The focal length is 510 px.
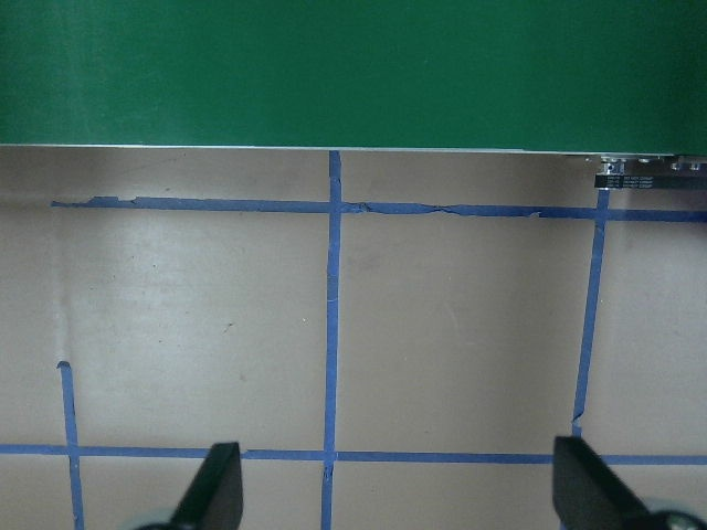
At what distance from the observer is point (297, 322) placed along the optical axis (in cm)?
46.4

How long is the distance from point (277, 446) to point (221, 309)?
0.143m

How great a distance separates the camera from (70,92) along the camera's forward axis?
0.360 m

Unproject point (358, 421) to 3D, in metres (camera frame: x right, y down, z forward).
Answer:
(-0.002, 0.151, 0.482)

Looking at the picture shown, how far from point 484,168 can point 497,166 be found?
0.012 m

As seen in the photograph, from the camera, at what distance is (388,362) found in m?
0.472

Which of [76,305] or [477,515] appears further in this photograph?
[477,515]

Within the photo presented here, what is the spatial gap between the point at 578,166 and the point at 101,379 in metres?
0.471

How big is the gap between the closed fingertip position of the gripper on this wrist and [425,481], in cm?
37.1

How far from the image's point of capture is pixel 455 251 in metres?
0.454

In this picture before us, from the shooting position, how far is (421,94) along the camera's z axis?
362 millimetres

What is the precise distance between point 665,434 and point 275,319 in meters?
0.387

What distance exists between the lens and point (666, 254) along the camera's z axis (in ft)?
1.497

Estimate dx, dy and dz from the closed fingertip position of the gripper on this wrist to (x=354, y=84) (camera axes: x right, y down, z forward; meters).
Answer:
(-0.015, -0.185, 0.201)

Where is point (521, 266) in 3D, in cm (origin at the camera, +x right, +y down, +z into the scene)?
(14.5, 0.4, 45.7)

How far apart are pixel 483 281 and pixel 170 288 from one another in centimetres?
28.0

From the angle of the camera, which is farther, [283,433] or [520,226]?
[283,433]

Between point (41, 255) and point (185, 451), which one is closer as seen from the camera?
point (41, 255)

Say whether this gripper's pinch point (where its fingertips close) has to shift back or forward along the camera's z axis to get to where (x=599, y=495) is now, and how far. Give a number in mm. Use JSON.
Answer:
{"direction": "back", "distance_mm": 42}

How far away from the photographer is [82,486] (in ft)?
1.612

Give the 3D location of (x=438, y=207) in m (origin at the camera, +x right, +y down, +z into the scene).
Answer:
(0.068, -0.048, 0.446)

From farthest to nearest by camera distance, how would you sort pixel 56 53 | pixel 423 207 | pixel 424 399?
pixel 424 399 → pixel 423 207 → pixel 56 53

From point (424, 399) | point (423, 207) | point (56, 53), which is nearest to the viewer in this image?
point (56, 53)

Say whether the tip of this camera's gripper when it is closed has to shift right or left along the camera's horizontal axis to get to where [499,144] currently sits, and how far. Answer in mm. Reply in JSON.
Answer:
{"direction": "right", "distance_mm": 90}

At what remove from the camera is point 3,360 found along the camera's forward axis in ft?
1.536

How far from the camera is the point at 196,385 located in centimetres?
47.4

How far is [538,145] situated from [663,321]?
0.228 meters
